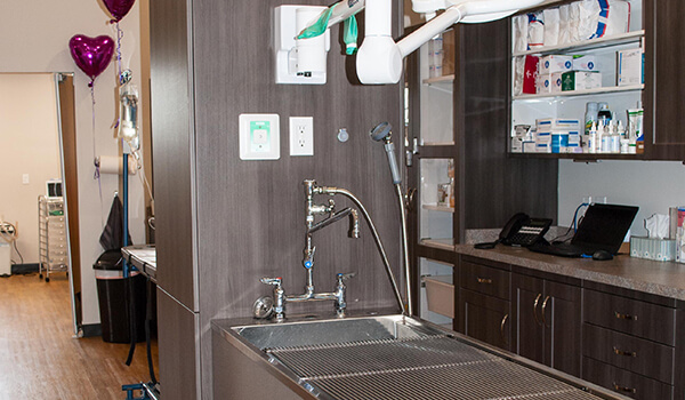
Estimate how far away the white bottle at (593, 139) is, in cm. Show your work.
Endpoints: (594, 122), (592, 153)
Physical size ≈ 15.3 cm
Apparent size = √((594 − 592)² + (153 − 122)²) = 31 px
Focal length ≈ 760 px
Distance from the camera = focal length × physical size ÷ apparent size = 760 × 15.3 ÷ 31 = 375.1 cm
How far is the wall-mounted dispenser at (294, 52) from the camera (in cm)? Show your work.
Endpoints: (301, 4), (301, 84)
Physical size ≈ 24.7 cm
Apparent size = 84 − 4 = 80 px
Distance from the camera = focal length × physical size ÷ apparent size = 760 × 24.7 ÷ 80 = 234.7 cm
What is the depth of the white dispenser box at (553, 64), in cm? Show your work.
Endpoints: (538, 65), (573, 62)
Physical size ≈ 18.3 cm
Apparent size = √((573 − 538)² + (65 − 62)²) = 35 px
Distance from the camera = focal length × physical size ÷ apparent size = 760 × 18.3 ÷ 35 = 397.4 cm
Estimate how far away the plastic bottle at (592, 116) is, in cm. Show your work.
Endpoints: (590, 101), (587, 134)
Physical size ≈ 16.9 cm
Apparent size = √((590 − 587)² + (134 − 101)²) = 33 px
Distance from the camera = focal length × physical size ÷ apparent size = 760 × 16.9 ÷ 33 = 389.2 cm
